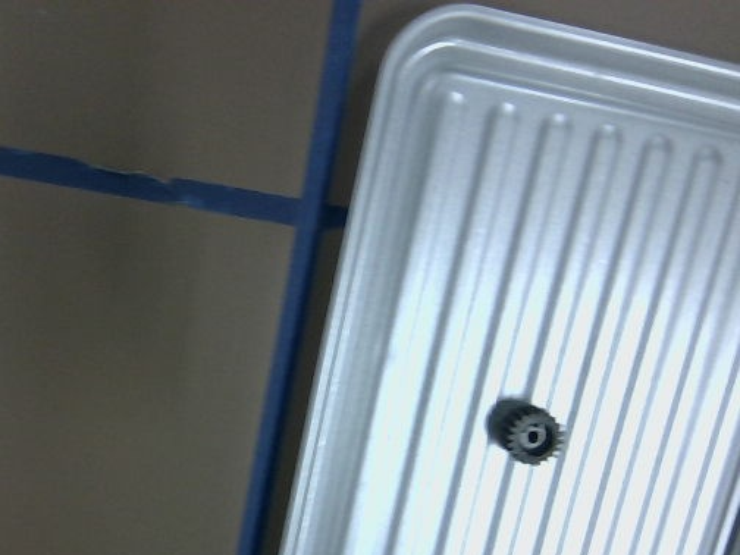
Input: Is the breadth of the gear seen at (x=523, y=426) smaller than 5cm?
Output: yes
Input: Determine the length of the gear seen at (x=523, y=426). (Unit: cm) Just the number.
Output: 2.8
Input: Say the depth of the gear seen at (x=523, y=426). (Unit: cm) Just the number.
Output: 25.3
